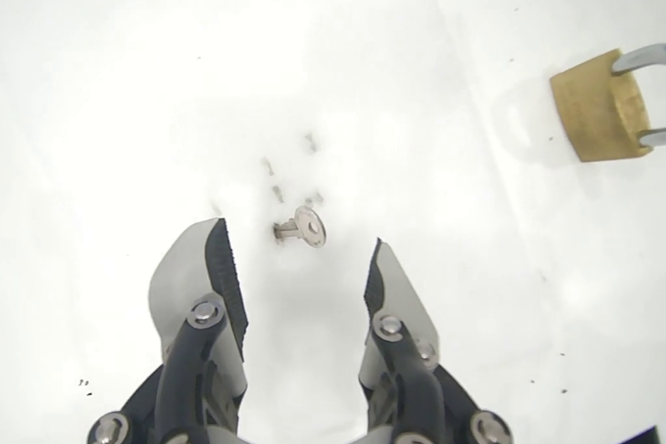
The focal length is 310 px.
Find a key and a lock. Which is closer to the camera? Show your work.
Key: at (307, 227), depth ≈ 15.5 cm
Lock: at (598, 114), depth ≈ 12.4 cm
Comparison: 12.4 < 15.5
Answer: lock
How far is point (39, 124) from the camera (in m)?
0.153
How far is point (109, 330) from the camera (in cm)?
17.5
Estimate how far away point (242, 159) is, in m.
0.154
